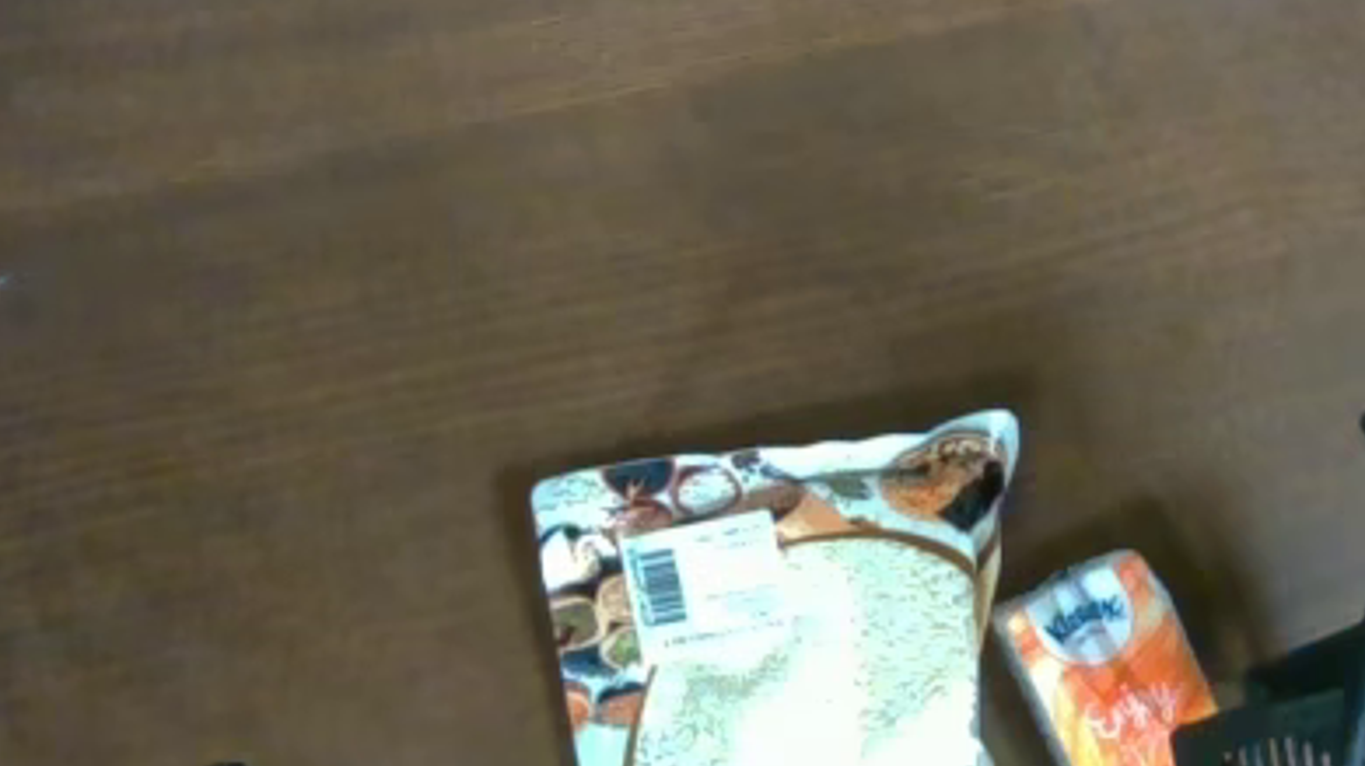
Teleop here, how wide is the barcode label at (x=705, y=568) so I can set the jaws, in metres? around 0.048 metres
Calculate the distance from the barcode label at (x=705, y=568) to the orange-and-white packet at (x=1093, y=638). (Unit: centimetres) around 12.3 centimetres
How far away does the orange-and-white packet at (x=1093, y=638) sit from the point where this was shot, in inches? around 13.8 inches
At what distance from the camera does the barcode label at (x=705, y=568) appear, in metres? around 0.358 metres
